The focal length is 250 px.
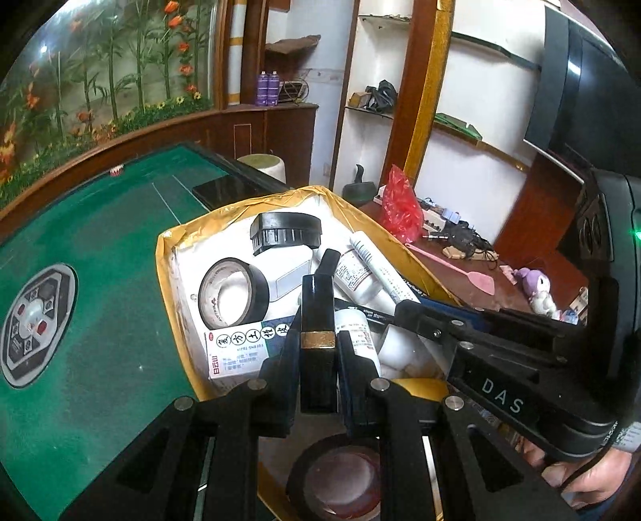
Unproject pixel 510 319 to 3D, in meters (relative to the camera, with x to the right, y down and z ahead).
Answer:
(0.120, 0.030, 0.118)

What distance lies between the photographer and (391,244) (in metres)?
0.219

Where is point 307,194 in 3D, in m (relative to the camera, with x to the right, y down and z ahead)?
(-0.012, -0.085, 0.268)

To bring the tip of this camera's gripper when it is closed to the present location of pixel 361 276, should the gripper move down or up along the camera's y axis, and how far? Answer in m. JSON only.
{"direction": "up", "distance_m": 0.031}

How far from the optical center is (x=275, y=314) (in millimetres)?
196

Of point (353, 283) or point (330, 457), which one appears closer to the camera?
point (330, 457)

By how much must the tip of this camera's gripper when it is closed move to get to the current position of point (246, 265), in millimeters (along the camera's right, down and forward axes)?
(-50, -39, 40)

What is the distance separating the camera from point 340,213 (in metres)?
0.262

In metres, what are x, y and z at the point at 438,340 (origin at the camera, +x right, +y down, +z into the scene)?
(0.066, 0.038, 0.120)

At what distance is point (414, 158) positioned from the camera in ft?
3.376

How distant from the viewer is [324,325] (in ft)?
0.392

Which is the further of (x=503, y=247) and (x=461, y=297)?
(x=503, y=247)

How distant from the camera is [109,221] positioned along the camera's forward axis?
283 millimetres

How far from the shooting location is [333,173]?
125.8 centimetres

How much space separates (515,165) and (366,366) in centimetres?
117.6

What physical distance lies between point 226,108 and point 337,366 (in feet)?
4.900

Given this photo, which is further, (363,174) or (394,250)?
(363,174)

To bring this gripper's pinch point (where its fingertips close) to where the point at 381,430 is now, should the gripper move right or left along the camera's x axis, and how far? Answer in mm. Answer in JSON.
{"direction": "right", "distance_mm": 20}

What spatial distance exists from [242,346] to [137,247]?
223mm

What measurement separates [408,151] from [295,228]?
3.503 ft

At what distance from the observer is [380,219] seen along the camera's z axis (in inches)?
40.20

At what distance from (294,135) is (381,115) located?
0.625 meters

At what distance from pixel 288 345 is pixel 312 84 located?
1.700m

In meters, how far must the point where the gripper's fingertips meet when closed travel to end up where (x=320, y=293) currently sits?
0.023

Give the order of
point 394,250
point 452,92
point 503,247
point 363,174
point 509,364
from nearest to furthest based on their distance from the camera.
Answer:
1. point 509,364
2. point 394,250
3. point 452,92
4. point 503,247
5. point 363,174

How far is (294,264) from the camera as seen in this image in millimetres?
191

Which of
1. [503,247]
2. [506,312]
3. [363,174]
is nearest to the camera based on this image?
[506,312]
